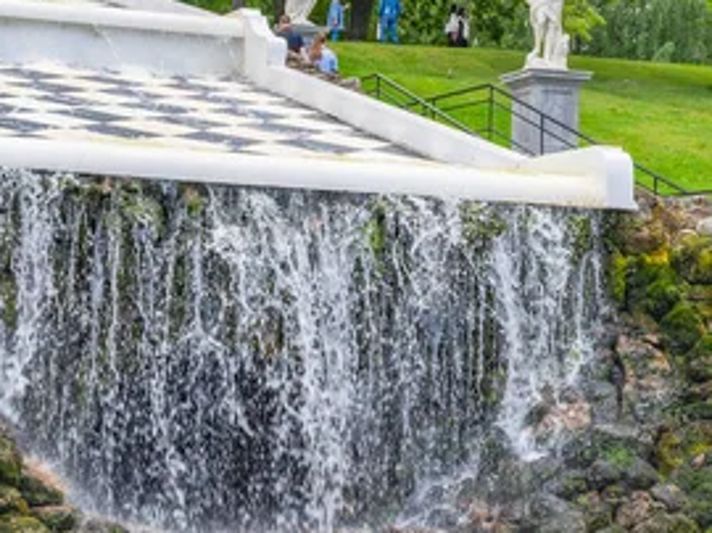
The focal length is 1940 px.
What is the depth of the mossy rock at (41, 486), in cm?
979.3
